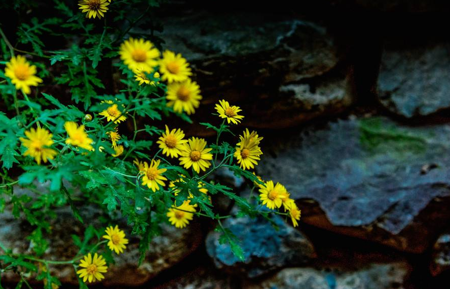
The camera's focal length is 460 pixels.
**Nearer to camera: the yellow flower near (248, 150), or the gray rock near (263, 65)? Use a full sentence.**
Of the yellow flower near (248, 150) and the gray rock near (263, 65), the camera is closer to the yellow flower.

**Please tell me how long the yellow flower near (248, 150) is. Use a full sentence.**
The length of the yellow flower near (248, 150) is about 0.030 m.

